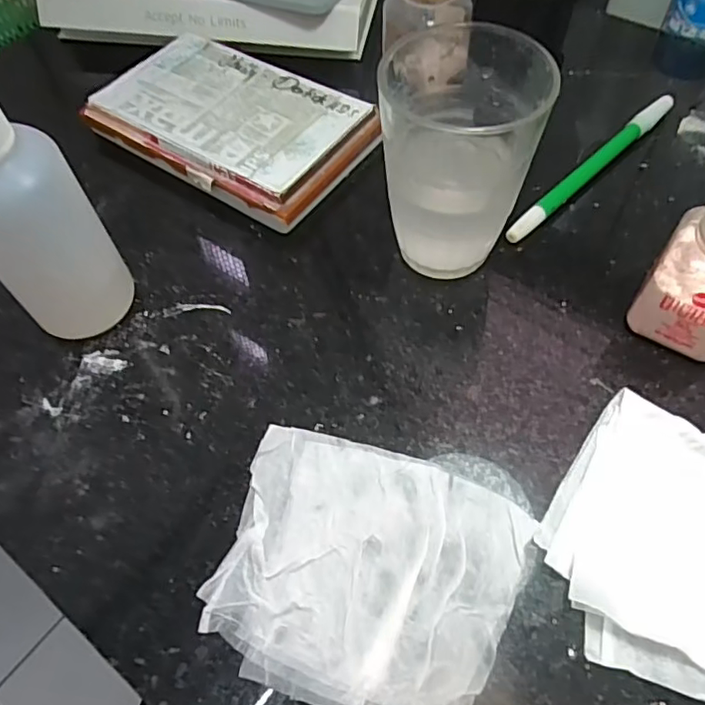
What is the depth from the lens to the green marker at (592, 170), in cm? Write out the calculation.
Edge pixels: (507, 241), (672, 96)
True size parallel to the image plane ≈ 11.9 cm
Size in the image = √((672 − 507)² + (241 − 96)²) = 220 px
Focal length ≈ 580 px
Depth = focal length × true size ÷ size in the image = 580 × 11.9 ÷ 220 = 31.4 cm
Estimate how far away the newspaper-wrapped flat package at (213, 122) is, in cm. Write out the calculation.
Edge pixels: (132, 67), (343, 180)
True size parallel to the image plane ≈ 13.8 cm
Size in the image = √((343 − 132)² + (180 − 67)²) = 239 px
Depth = focal length × true size ÷ size in the image = 580 × 13.8 ÷ 239 = 33.5 cm
